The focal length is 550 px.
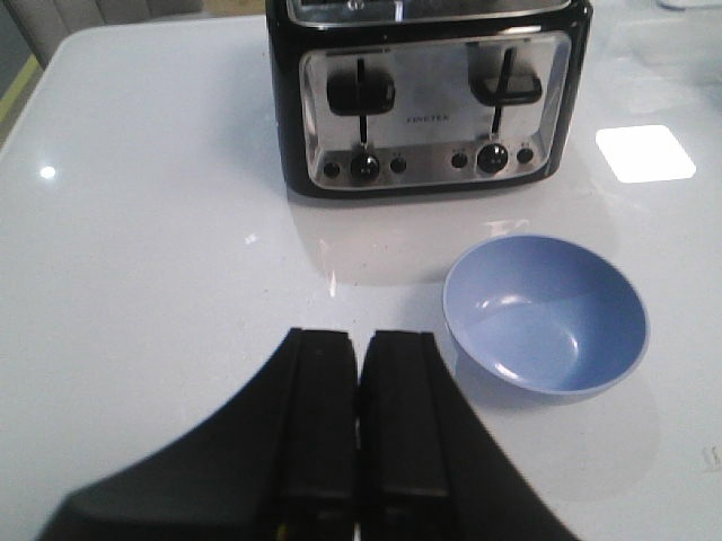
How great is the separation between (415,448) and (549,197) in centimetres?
48.6

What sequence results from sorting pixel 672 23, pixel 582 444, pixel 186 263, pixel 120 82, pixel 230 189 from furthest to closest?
1. pixel 120 82
2. pixel 672 23
3. pixel 230 189
4. pixel 186 263
5. pixel 582 444

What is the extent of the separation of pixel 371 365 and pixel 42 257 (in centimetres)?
48.8

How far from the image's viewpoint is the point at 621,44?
714 millimetres

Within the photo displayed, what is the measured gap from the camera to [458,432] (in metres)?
0.08

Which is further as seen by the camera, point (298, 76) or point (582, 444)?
point (298, 76)

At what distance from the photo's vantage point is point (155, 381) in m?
0.41

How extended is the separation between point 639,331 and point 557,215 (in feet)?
0.56

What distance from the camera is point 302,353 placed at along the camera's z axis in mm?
105

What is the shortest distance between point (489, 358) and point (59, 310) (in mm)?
347

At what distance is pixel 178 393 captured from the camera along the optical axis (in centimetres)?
40.2

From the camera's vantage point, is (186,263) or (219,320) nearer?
(219,320)

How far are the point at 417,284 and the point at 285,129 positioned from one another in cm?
17.1

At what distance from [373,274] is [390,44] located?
0.605ft

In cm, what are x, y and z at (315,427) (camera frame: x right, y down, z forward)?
(-0.7, 2.8, 8.4)

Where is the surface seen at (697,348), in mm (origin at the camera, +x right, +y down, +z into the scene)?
(248, 76, 413)

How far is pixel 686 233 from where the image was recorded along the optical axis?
0.49 metres

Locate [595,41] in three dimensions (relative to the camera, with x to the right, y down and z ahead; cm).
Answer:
(30.2, -26.5, 72.4)

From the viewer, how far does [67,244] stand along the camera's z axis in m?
0.51

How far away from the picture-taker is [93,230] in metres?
0.52

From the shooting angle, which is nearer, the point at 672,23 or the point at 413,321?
the point at 413,321

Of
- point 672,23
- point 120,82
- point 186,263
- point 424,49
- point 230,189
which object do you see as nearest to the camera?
point 424,49

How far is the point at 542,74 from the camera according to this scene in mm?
445
